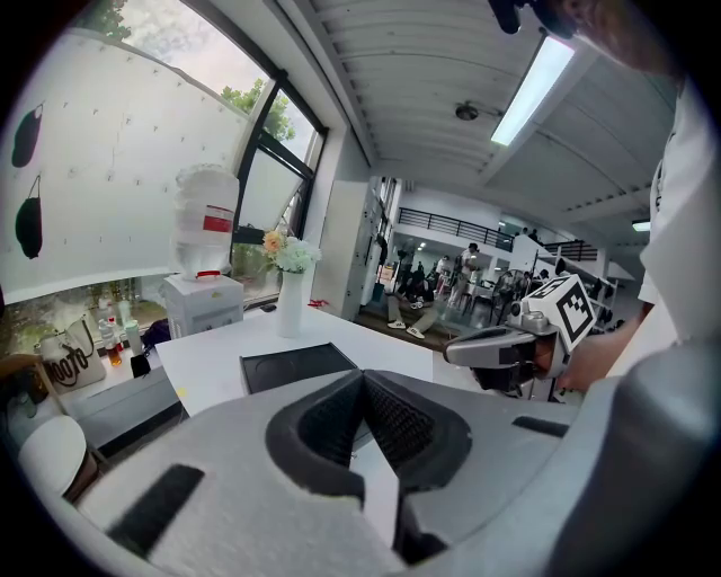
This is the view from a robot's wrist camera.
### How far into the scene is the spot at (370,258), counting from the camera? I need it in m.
2.520m

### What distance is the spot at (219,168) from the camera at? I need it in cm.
48.7cm

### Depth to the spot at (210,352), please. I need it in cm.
37.6cm

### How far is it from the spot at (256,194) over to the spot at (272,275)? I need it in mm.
1033mm

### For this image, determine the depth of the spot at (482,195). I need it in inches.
92.6in

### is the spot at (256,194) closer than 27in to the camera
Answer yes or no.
No

